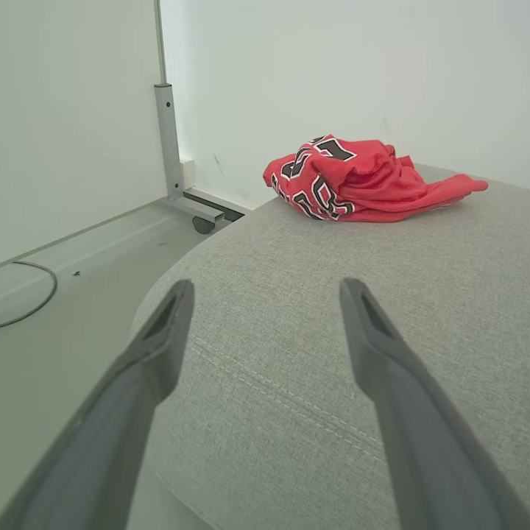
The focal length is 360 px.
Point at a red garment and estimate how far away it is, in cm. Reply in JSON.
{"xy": [345, 181], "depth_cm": 36.2}
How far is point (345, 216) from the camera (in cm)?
37.9
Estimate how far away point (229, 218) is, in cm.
105.2
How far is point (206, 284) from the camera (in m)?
0.323
